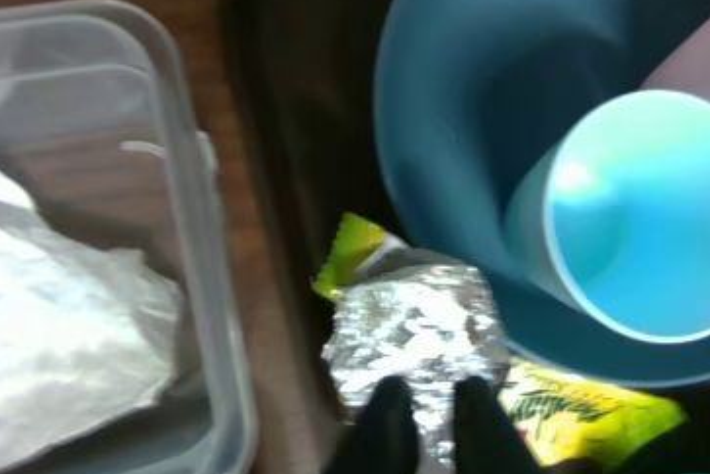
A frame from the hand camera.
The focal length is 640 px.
**How much do the fingers need to go left or right to get in line with the light blue cup at (646, 204)? Roughly is fine.**
Right: 86 mm

**Give the fingertip-relative position of the yellow wrapper at (579, 418), gripper frame. Roughly is fine.**
Right: 57 mm, down: 120 mm and forward: 112 mm

**Find the distance between the light blue cup at (646, 204) and the camera. Roughly is fine.**
Approx. 259 mm

